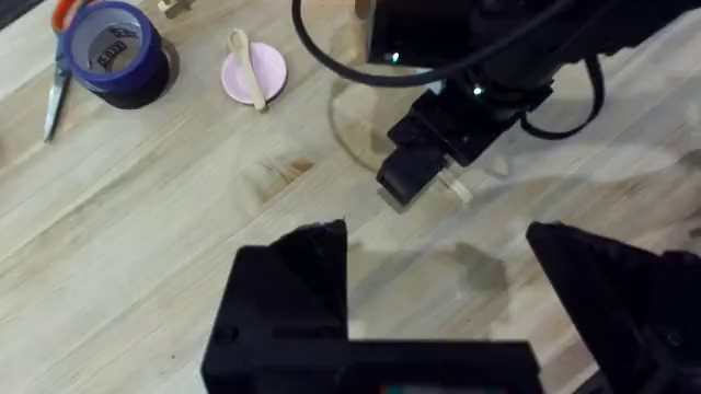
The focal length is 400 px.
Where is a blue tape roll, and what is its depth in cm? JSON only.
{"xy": [111, 39], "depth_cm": 47.8}
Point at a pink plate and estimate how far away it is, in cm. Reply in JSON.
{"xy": [266, 56], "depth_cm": 48.6}
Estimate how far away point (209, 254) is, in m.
0.45
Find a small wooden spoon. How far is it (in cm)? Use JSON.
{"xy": [239, 45], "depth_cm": 48.7}
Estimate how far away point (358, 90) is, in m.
0.48
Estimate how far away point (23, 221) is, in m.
0.47
